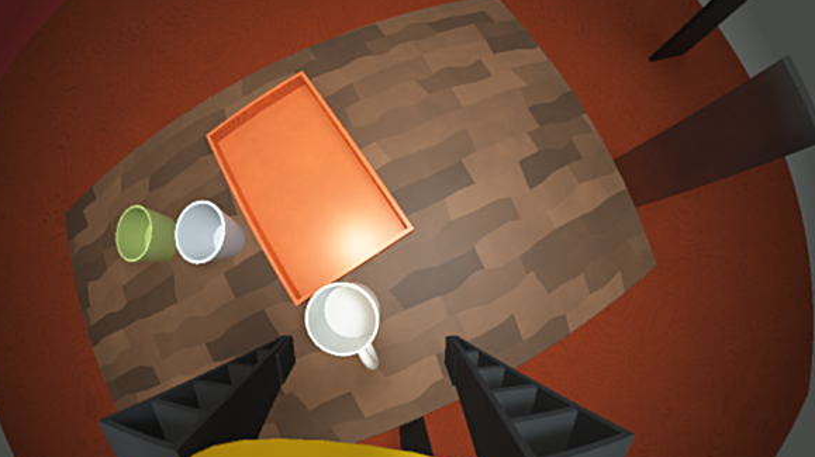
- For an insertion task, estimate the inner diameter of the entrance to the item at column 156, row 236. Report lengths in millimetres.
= 72
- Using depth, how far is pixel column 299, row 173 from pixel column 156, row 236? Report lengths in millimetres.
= 215
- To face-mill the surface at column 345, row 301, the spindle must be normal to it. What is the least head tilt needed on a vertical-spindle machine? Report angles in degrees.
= 0
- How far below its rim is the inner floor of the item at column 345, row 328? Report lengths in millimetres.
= 84
